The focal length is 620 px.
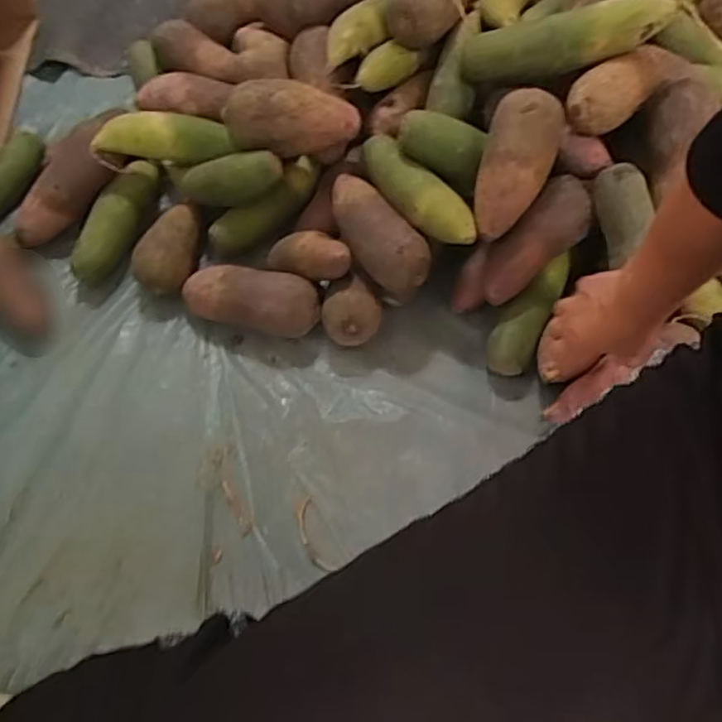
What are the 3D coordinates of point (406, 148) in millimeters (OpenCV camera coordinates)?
(50, -236, 691)

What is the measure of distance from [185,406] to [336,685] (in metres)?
0.490

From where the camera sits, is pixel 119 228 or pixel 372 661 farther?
pixel 119 228

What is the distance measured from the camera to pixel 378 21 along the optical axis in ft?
2.446

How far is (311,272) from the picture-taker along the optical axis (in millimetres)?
698

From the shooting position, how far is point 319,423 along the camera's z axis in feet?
2.233

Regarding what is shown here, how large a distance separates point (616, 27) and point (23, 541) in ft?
2.552

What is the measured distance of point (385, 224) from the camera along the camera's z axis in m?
0.681

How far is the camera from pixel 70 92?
0.948 metres

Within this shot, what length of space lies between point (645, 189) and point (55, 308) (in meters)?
0.679

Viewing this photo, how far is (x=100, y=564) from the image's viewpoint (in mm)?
596

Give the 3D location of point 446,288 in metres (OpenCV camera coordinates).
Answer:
(0.105, -0.088, 0.759)

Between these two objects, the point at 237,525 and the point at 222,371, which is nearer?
the point at 237,525

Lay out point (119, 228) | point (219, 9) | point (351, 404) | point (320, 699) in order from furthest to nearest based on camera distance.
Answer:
1. point (219, 9)
2. point (119, 228)
3. point (351, 404)
4. point (320, 699)

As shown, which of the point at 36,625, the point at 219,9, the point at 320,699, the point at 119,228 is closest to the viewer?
the point at 320,699

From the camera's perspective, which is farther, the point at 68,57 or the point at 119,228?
the point at 68,57

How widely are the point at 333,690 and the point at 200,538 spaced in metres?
0.409

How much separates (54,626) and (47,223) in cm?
47.0

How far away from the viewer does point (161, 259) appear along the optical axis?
71.2 centimetres

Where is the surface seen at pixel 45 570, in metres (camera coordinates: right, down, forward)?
(-0.300, 0.199, 0.592)

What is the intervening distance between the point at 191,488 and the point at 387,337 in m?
0.281

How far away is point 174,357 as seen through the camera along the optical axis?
72.0 cm

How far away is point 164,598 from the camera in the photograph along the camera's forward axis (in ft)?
1.907
